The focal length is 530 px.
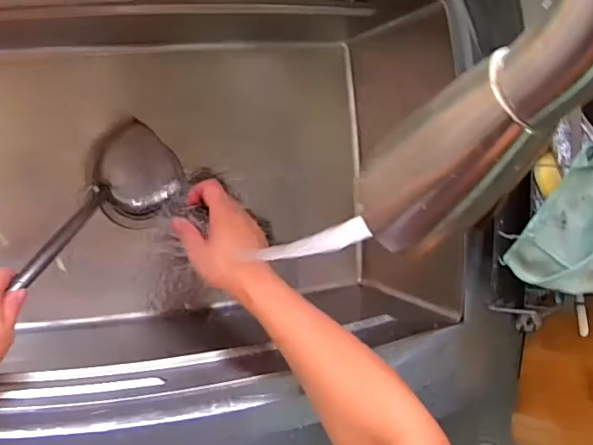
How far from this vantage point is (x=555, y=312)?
59.1 centimetres

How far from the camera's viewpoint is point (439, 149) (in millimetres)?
175

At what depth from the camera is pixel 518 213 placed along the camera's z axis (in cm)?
52.7

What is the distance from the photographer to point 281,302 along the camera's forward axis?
1.592 feet

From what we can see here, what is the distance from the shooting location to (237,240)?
1.742 ft

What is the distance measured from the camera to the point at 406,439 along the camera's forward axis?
1.184ft

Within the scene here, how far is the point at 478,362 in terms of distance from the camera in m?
0.619

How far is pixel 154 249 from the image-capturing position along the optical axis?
62.8cm
